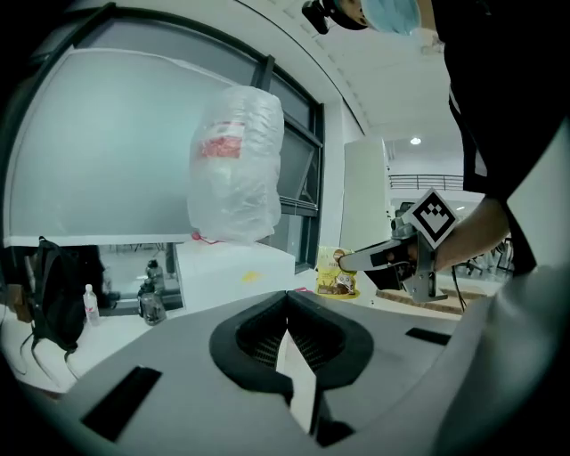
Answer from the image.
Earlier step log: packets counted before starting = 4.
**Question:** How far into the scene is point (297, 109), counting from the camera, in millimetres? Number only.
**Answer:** 1405

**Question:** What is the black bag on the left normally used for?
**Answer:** It is a backpack, normally used for carrying belongings.

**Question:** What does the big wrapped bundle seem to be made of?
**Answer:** Its outside seems to be clear or whitish plastic.

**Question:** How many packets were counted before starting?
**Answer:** 4 packets were counted before starting.

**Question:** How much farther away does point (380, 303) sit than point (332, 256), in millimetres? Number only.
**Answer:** 1195

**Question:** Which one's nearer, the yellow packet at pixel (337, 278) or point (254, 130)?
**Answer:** yellow packet at pixel (337, 278)

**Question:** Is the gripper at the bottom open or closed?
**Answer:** The gripper looks closed, with its jaws meeting at the tip.

